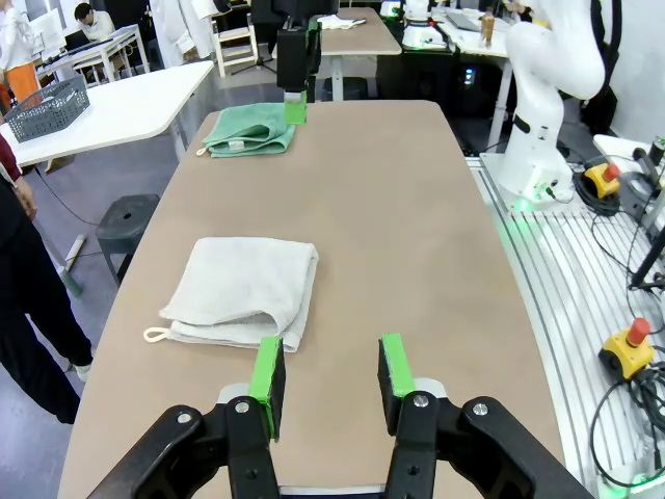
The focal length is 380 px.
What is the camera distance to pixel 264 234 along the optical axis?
59.2 centimetres

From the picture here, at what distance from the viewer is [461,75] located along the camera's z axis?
94.13 inches

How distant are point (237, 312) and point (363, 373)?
182mm

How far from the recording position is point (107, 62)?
2.779 meters

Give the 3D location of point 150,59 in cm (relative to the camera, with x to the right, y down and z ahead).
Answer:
(-208.7, -225.6, 359.1)

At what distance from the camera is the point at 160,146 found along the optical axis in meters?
2.578

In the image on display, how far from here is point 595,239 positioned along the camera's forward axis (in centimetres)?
73.9

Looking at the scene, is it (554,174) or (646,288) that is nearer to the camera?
(646,288)

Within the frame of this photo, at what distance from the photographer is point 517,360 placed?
417 millimetres

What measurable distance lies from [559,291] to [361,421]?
50.6 cm

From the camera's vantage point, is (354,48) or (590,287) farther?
(354,48)

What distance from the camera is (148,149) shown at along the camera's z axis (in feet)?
8.439

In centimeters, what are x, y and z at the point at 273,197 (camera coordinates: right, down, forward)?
(-10.2, -10.4, 65.5)

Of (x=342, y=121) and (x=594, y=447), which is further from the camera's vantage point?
(x=342, y=121)

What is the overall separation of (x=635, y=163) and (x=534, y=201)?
46.6 centimetres

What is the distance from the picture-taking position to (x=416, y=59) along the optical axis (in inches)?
75.75

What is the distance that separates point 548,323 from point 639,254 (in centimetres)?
38.8
